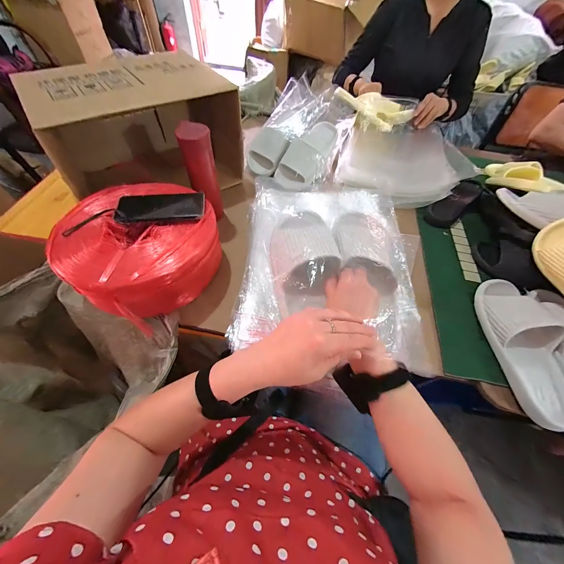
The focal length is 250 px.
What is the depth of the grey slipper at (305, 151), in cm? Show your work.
Opposite edges: (325, 121), (288, 188)
Real size across the view ≈ 24.2 cm
Apparent size = sqrt((325 - 288)^2 + (188 - 121)^2) = 77 px
Distance from the camera = focal length * real size / apparent size = 250 * 24.2 / 77 = 78.6 cm
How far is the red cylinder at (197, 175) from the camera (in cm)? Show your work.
Opposite edges: (188, 120), (218, 220)
Real size across the view ≈ 24.2 cm
Apparent size = sqrt((218 - 188)^2 + (220 - 120)^2) = 104 px
Distance from the camera = focal length * real size / apparent size = 250 * 24.2 / 104 = 58.2 cm
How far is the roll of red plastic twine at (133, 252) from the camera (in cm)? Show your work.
Opposite edges: (80, 201), (199, 295)
Real size across the view ≈ 31.5 cm
Apparent size = sqrt((199 - 80)^2 + (295 - 201)^2) = 152 px
Distance from the camera = focal length * real size / apparent size = 250 * 31.5 / 152 = 51.8 cm
